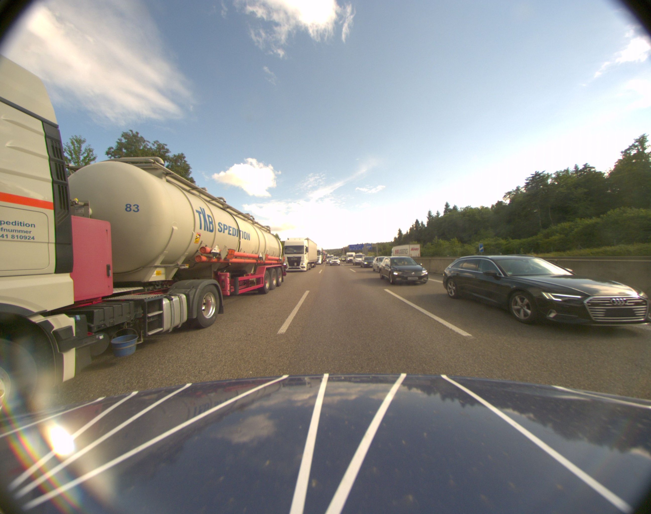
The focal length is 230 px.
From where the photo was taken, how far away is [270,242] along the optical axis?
11.8 m

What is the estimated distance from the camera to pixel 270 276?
11053mm

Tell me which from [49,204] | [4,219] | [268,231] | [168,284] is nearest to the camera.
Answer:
[4,219]

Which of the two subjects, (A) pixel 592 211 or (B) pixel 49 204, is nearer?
(B) pixel 49 204

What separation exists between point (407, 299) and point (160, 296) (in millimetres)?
7571

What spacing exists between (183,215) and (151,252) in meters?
1.05

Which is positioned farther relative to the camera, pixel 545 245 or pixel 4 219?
pixel 545 245

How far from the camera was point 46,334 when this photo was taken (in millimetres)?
2406

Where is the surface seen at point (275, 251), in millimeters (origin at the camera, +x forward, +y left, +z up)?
(12632, 2817, 472)

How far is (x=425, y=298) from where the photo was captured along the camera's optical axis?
8.75 m

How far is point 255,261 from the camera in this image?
8.88m

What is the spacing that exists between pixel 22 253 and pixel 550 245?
54721 mm

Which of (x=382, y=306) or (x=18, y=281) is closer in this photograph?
(x=18, y=281)

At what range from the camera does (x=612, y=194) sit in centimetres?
7353

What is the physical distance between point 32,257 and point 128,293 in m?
2.48

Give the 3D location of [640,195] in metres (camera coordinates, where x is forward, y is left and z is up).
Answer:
(62.65, -85.85, 17.52)

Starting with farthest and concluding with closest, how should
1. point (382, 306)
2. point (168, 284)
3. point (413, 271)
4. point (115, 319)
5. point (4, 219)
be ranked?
point (413, 271) > point (382, 306) > point (168, 284) > point (115, 319) > point (4, 219)

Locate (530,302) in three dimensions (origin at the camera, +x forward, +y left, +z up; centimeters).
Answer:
(468, -416, -88)

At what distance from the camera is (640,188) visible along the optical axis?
61.2 metres

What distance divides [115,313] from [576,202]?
10975 centimetres

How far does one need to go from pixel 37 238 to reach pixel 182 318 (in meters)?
2.57

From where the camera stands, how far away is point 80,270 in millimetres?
2956

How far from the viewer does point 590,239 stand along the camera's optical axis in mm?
34451
